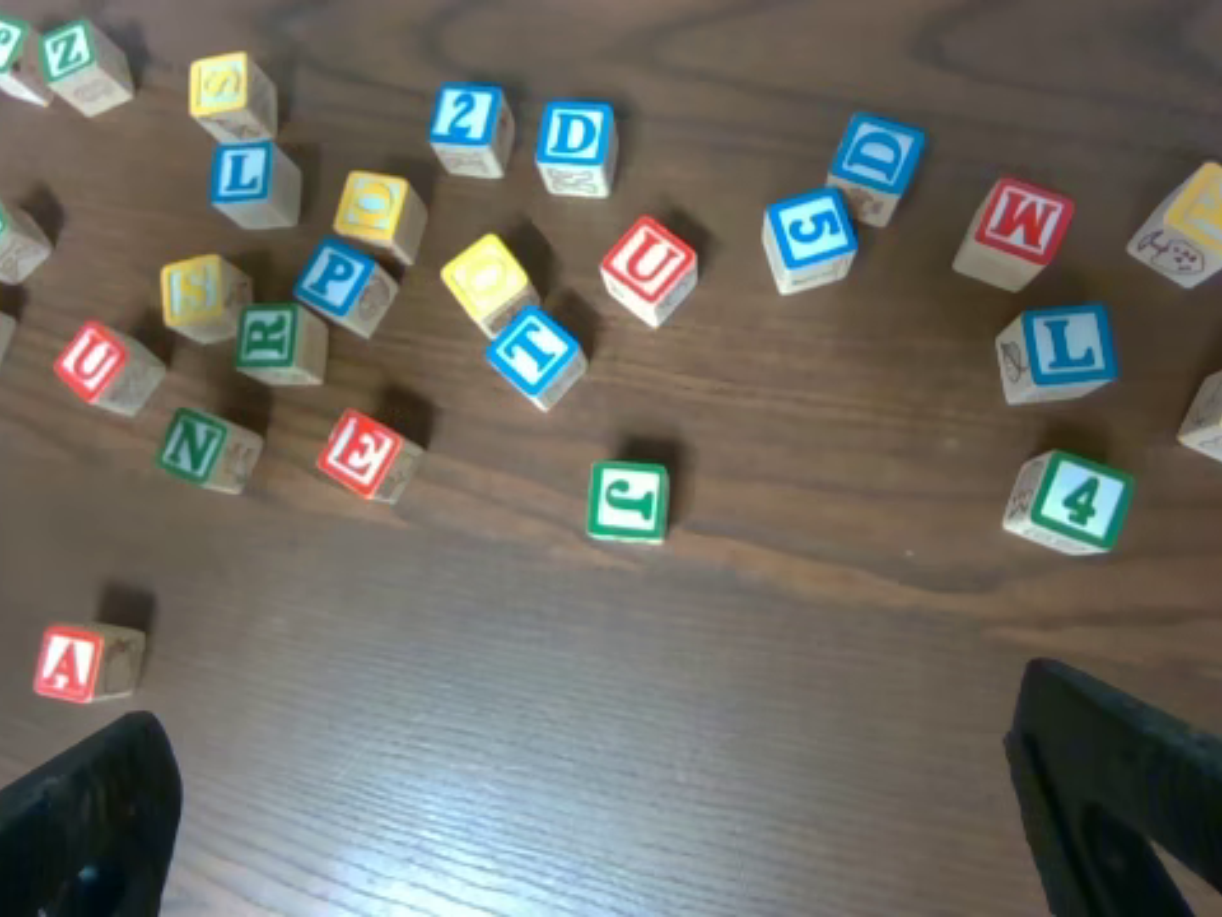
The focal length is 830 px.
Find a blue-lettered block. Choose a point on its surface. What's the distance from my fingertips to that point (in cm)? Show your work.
Where the fingertips would meet: at (563, 757), depth: about 9.5 cm
Blue-lettered block: at (344, 284), depth: about 36.8 cm
Forward = object depth - fingertip depth = 36.8 - 9.5 = 27.3 cm
Right of the fingertips: about -9.8 cm
Down from the fingertips: about -11.1 cm
Distance = sqrt(forward^2 + right^2 + down^2) = sqrt(27.3^2 + (-9.8)^2 + (-11.1)^2) = 31.1 cm
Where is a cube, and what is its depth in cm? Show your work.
Pixel: (1022, 220)
Opposite edges: (976, 217), (1051, 254)
Span in pixels = sqrt((1051 - 976)^2 + (254 - 217)^2) = 84 px
Actual span: about 3.2 cm
Distance = focal length * actual span / span in pixels = 830 * 3.2 / 84 = 31.6 cm
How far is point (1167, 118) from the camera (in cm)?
34.9
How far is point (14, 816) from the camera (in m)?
0.07
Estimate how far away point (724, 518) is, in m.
0.35
